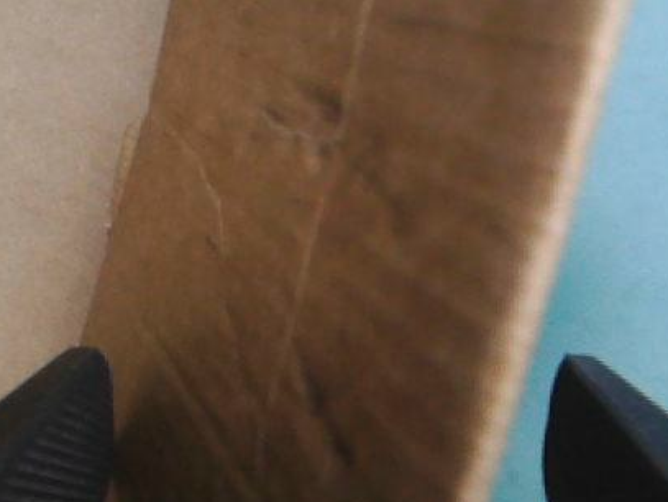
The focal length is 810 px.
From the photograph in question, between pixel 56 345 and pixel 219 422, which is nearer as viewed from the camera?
pixel 219 422

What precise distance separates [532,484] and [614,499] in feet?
0.293

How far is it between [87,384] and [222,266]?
2.4 centimetres

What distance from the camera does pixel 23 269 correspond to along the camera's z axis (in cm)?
18.3

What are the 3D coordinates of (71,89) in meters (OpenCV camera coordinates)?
(-0.058, -0.035, 0.175)

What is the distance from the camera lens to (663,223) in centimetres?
17.6

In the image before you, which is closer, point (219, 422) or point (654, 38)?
point (219, 422)

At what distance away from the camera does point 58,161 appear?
7.02 inches

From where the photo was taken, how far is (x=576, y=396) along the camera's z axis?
0.363ft

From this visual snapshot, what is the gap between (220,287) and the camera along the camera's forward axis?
4.51 inches

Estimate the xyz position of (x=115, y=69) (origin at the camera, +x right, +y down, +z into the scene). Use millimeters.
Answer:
(-48, -40, 174)

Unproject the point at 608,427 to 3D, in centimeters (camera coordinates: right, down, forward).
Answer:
(3.3, 2.1, 10.2)

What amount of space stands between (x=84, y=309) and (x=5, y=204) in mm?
29

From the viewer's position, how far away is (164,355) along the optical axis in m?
0.129

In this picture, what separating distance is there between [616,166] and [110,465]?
0.388 ft

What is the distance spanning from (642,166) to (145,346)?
0.110 m

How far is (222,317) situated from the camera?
0.113m

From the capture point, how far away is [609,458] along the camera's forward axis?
0.102m

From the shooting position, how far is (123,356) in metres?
0.146

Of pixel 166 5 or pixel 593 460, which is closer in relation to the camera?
pixel 593 460

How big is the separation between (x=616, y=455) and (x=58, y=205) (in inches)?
5.08
